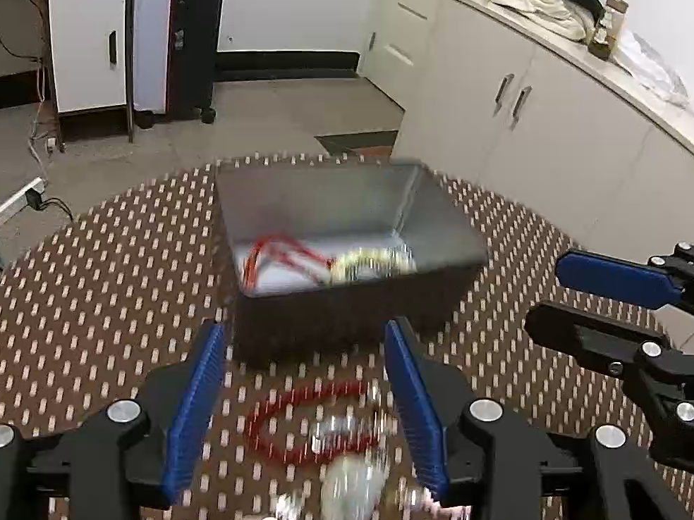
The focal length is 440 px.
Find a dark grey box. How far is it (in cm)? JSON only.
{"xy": [335, 208], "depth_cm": 29.3}
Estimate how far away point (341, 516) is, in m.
0.165
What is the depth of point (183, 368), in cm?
9.4
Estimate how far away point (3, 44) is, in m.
1.530
